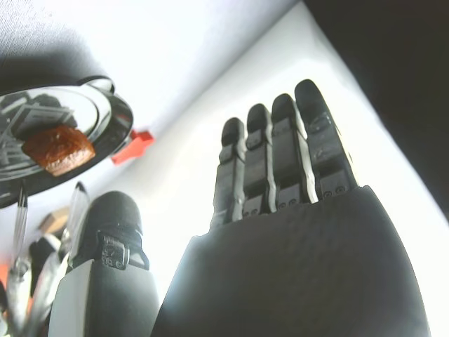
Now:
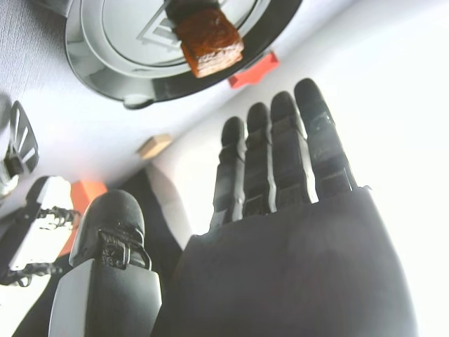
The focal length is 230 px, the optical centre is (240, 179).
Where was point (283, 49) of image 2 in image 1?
[157, 127]
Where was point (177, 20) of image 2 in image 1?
[24, 139]
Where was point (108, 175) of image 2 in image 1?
[12, 255]
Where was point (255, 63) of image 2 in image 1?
[125, 146]
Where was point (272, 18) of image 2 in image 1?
[118, 120]
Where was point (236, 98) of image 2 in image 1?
[132, 165]
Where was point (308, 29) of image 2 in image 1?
[173, 111]
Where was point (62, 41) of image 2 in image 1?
out of view
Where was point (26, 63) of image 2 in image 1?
out of view
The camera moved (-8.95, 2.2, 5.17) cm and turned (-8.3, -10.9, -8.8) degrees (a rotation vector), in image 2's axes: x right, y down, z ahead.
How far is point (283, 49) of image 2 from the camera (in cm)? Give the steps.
Match in image 1: (157, 127)
Lens distortion: small
Without the rotation = (157, 127) rotated by (8.3, 10.9, 8.8) degrees = (212, 85)
Shift in x = 212 - 283 = -71 px
Pixels from centre = 212 - 240 = -28 px
Depth = (focal length * move right - pixels from centre * move ahead) / shift = (230 * (-8.95) - (-28) * 5.17) / (-71) = (-2058.5 - (-144.76)) / (-71) = -1913.74 / (-71) = 27.0 cm
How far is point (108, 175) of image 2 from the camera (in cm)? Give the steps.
Match in image 1: (12, 255)
Lens distortion: too large to triangulate
Estimated depth ≈ 43.9 cm
